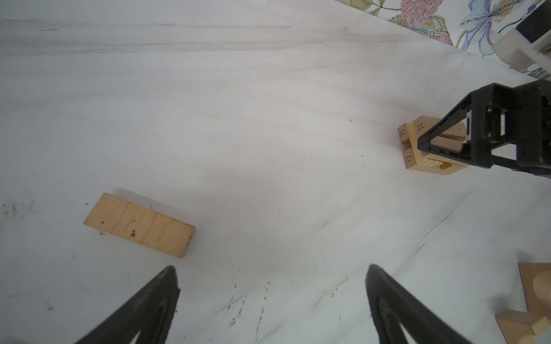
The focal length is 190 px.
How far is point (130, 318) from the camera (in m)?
0.07
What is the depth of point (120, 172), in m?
0.18
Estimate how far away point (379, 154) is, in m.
0.27
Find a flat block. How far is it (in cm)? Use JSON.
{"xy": [139, 224], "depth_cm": 15.3}
